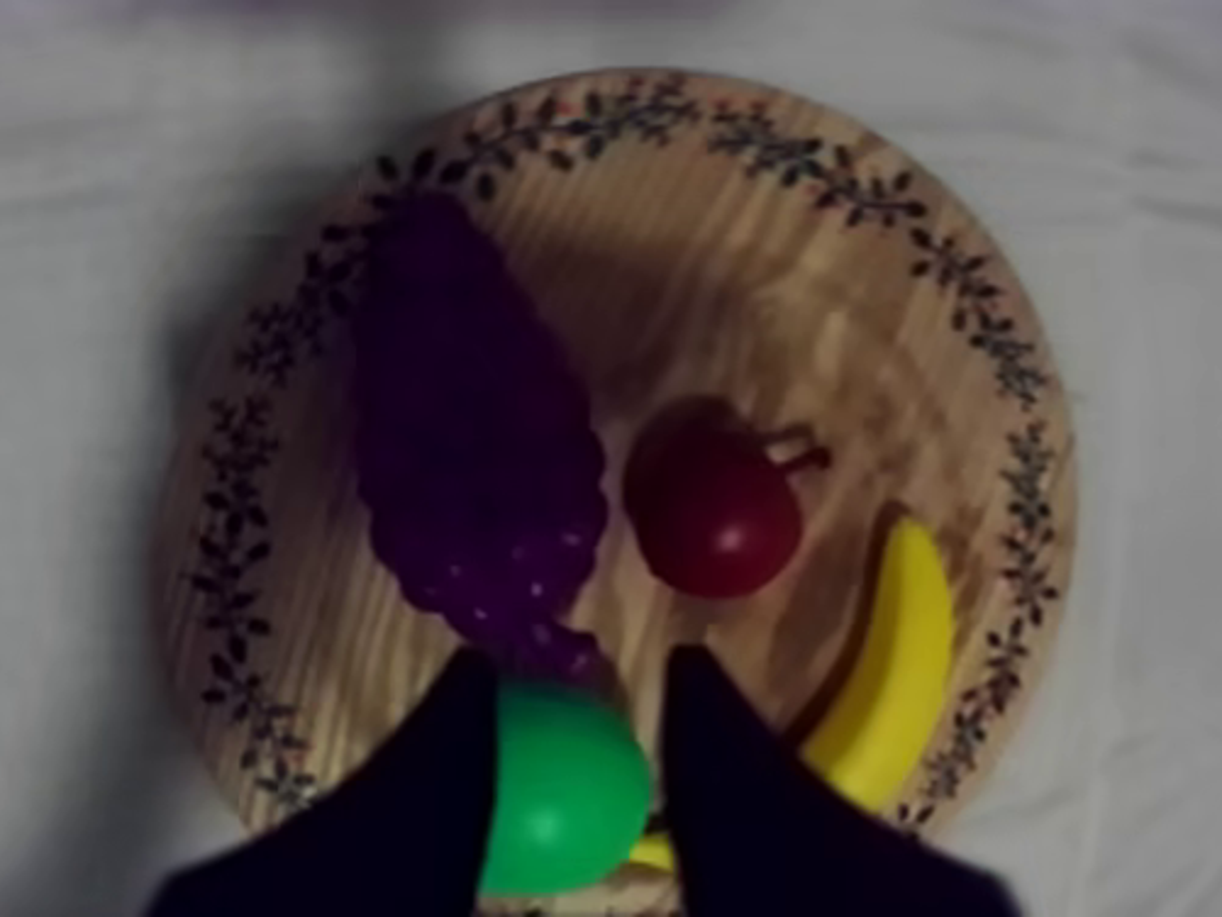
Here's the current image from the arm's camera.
If the photo were a map with north at the top, would the small red fruit at (x=713, y=503) be north of the banana?
Options: yes | no
Answer: yes
Which side should I shove the banana from, left or right, so it slides out of the frame across the more distant side edge?
Options: left | right
Answer: right
If the photo were rotated 180 degrees, which side would the banana end up on, right or left?
Options: right | left
Answer: left
